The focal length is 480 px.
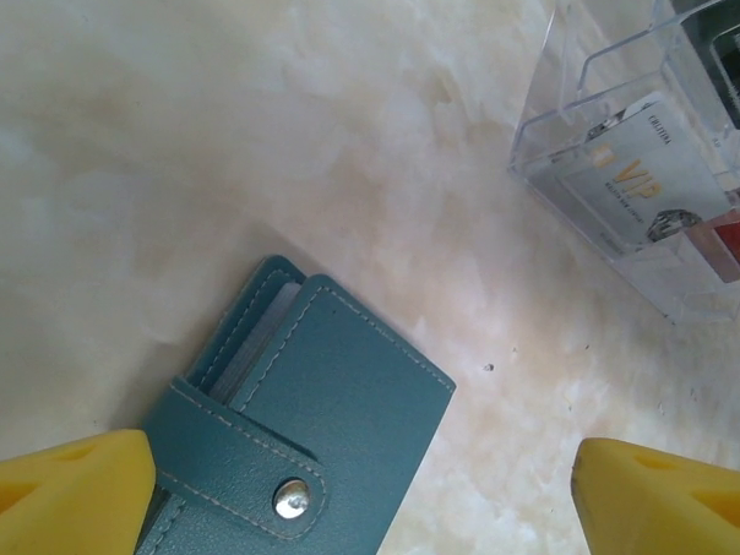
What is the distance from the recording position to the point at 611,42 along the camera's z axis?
9.71 inches

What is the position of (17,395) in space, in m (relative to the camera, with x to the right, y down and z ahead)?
(-0.076, 0.025, 0.101)

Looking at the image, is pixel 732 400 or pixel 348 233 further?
pixel 732 400

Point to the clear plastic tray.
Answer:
(589, 131)

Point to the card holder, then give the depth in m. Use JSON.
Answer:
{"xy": [331, 414], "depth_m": 0.127}

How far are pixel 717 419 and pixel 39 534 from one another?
1.456 feet

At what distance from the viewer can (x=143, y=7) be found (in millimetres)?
113

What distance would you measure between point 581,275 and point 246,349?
0.589 feet

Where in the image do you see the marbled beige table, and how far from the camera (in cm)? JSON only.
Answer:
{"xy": [197, 131], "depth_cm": 12.3}

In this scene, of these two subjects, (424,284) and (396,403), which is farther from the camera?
(424,284)

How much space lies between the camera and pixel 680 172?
0.660 ft

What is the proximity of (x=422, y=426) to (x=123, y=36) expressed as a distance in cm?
13.1

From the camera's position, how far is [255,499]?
0.11m

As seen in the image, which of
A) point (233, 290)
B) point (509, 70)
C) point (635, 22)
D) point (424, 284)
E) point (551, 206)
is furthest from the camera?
point (635, 22)

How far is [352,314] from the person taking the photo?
13.1cm

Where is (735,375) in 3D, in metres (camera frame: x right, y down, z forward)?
(0.294, 0.079, 0.389)

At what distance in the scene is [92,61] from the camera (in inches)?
4.23

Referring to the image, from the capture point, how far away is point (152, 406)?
11.8cm

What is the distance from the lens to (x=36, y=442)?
0.340 ft
